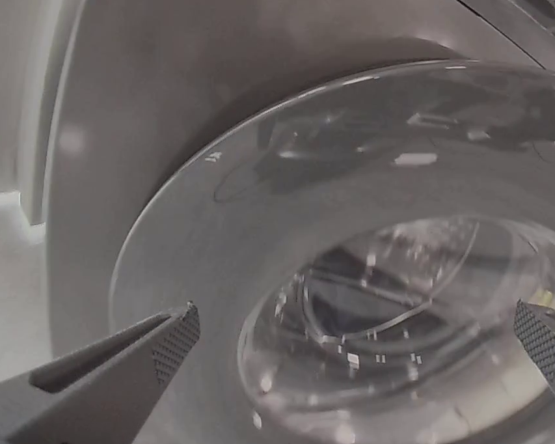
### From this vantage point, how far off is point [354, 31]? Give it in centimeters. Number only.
16.1

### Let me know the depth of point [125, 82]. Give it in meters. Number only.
0.167

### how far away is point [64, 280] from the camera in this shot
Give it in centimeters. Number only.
23.8

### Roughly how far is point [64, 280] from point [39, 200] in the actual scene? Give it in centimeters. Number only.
6.2

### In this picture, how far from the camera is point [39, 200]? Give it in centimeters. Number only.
21.1

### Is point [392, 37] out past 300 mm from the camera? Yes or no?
no

